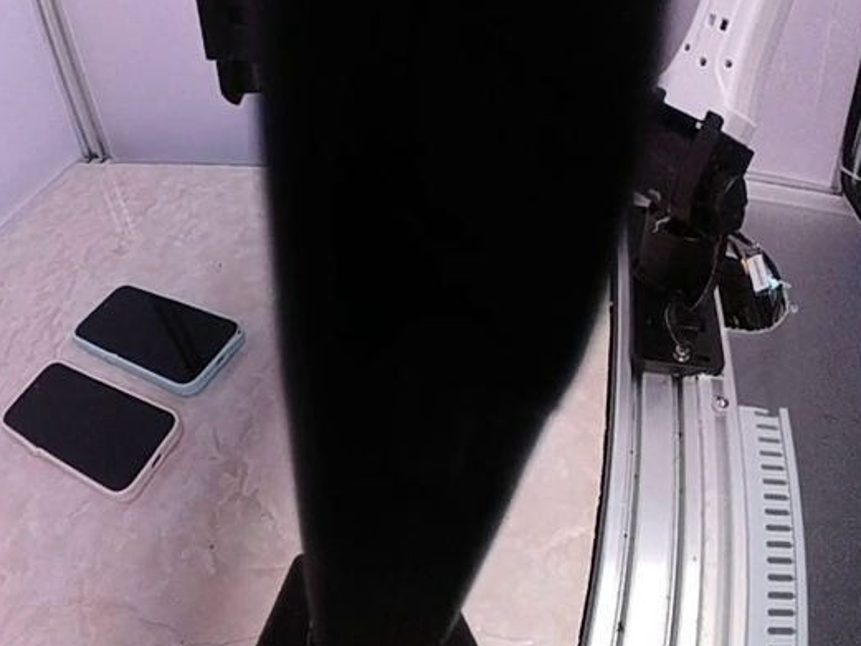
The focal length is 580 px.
How far is the white-rimmed phone at <91, 427> displaced sideways from the gripper fingers in mm? Positive means right.

-188

Tell me the distance from the camera to the ribbed rail. Measure in mm.

280

Estimate how far the blue-rimmed phone at <157, 339> sits to the left or right of the gripper tips. Measure in mm. Use signs: + is right.

-156

Advance the TCP 300 mm along its approach direction: would it remain short of the white-rimmed phone at <91, 427>?

no

How much more forward travel do the fingers need to be level with the blue-rimmed phone at <157, 339> in mm?

318

